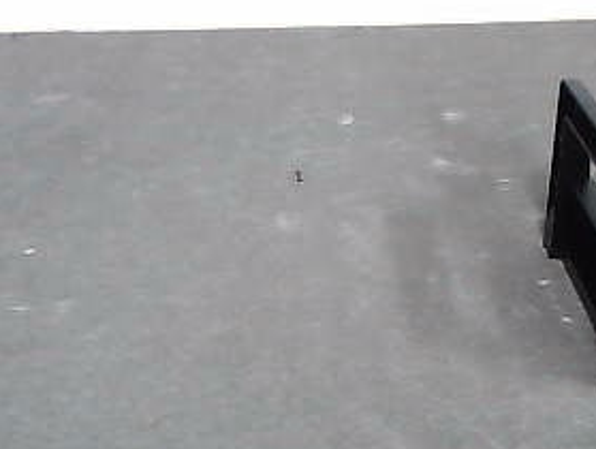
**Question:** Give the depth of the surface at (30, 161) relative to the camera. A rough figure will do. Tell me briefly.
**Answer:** Around 55 cm.

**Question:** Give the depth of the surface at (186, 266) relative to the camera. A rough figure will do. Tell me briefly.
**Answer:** Around 44 cm.

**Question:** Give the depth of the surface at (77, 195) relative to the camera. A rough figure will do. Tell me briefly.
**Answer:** Around 51 cm.

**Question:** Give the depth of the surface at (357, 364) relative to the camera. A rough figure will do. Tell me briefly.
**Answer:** Around 36 cm.

